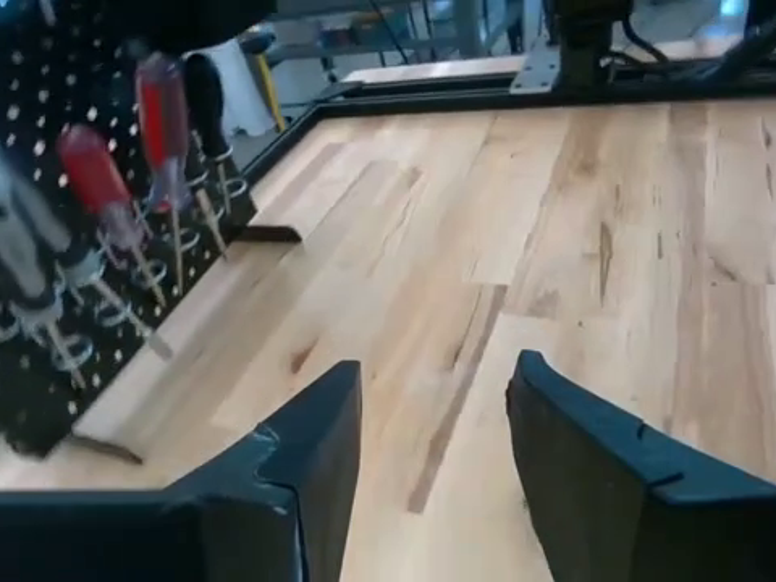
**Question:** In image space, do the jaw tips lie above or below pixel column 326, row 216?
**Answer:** below

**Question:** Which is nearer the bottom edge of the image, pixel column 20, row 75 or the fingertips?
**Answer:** the fingertips

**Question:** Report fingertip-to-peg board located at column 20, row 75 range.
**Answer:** 37.3cm

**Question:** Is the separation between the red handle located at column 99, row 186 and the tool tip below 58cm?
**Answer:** yes

